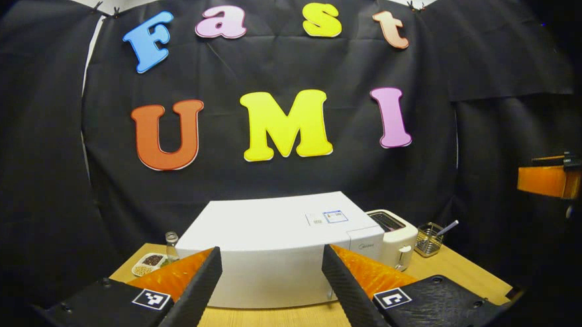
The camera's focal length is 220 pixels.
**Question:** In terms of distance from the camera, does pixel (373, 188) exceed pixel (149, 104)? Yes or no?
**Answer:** Yes.

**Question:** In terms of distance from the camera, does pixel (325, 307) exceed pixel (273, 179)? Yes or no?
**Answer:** No.

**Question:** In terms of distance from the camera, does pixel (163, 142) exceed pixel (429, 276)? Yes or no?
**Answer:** Yes.

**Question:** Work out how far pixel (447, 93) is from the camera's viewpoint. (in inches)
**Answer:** 30.3 in.

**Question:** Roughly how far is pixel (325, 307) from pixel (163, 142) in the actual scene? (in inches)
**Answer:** 30.8 in.

